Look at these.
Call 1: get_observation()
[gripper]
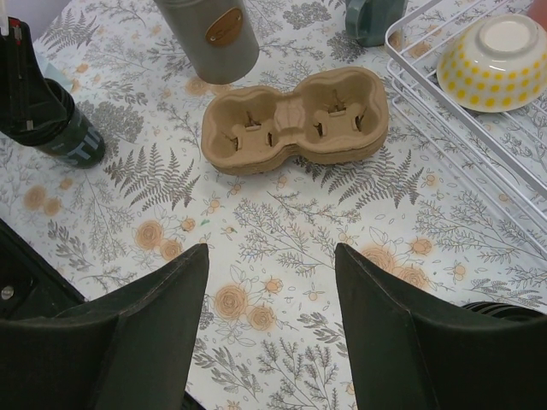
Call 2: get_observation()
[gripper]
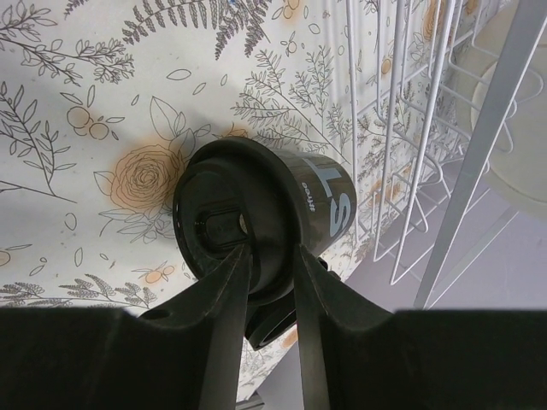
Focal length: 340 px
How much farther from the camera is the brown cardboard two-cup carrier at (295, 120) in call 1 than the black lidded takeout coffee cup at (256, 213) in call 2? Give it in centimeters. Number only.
23.1
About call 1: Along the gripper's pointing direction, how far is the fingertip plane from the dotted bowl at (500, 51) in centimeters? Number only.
27.0
